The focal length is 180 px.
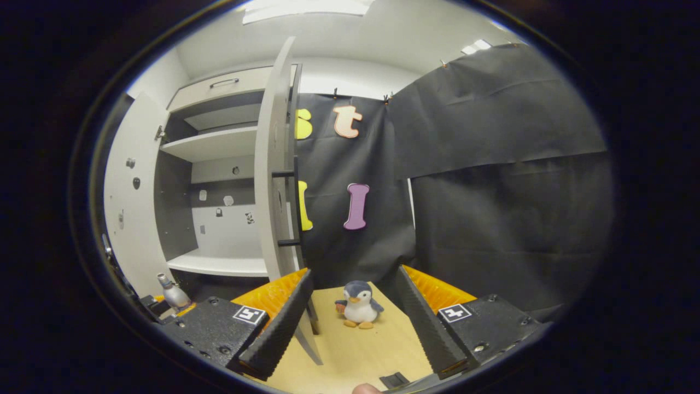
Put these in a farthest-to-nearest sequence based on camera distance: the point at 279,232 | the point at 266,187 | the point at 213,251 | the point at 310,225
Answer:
the point at 310,225, the point at 213,251, the point at 279,232, the point at 266,187

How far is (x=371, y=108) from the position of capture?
41.09 inches

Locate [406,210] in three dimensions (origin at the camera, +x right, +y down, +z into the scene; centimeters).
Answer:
(33.6, 7.0, 102.0)

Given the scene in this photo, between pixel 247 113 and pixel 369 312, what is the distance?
3.336ft

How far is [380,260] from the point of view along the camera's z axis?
39.15 inches

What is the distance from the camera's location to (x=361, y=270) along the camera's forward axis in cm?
100.1

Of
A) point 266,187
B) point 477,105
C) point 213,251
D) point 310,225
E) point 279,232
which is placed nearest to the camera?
point 266,187

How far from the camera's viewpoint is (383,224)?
1.02m

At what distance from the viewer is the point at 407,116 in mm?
871

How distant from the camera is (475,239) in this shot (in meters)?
0.58

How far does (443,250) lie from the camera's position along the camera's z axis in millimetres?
732

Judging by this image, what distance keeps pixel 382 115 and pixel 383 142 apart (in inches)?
9.18

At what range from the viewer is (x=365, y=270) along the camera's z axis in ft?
3.28

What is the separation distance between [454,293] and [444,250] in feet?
2.54

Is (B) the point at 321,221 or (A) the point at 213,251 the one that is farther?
(B) the point at 321,221

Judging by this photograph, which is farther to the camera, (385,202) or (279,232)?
(385,202)

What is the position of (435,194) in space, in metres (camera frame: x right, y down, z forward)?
(0.403, -0.031, 0.765)

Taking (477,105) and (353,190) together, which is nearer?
(477,105)

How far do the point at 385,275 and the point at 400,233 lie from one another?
1.042ft

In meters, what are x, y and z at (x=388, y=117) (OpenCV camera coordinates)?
(0.250, -0.636, 1.045)

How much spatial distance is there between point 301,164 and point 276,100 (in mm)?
763

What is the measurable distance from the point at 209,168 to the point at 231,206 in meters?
0.22

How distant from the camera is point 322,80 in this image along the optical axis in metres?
1.04
